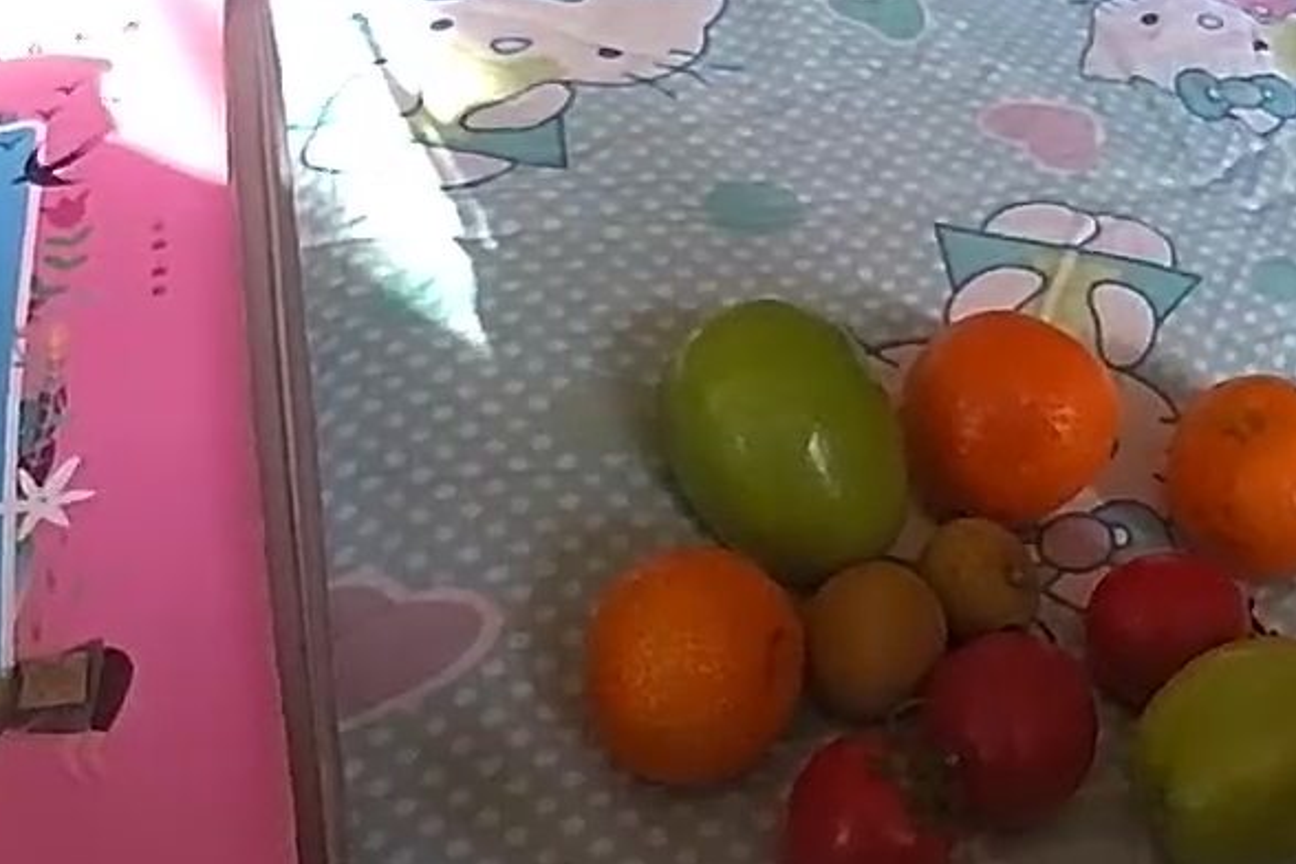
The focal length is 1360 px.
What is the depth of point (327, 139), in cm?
29.8
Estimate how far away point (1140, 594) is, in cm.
22.7
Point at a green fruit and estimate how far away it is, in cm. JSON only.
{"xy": [774, 417], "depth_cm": 22.8}
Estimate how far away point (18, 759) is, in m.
0.205
